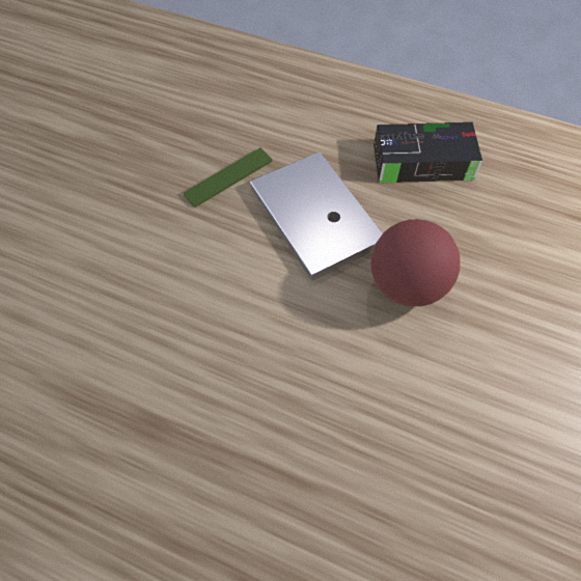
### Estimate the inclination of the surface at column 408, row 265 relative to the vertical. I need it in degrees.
51 degrees

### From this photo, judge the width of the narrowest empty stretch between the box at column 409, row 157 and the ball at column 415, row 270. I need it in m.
0.06 meters

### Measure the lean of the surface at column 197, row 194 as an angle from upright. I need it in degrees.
89 degrees

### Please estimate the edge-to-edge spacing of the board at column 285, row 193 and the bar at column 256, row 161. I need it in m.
0.01 meters

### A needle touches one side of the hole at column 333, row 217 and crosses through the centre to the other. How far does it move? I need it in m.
0.01 meters

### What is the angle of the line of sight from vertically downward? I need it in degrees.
29 degrees

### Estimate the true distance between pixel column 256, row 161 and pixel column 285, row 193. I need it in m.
0.04 meters

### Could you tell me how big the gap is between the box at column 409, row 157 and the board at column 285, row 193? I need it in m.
0.03 meters

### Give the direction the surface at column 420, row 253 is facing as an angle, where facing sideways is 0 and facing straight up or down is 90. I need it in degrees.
69 degrees

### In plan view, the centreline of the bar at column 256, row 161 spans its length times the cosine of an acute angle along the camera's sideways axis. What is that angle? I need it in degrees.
38 degrees

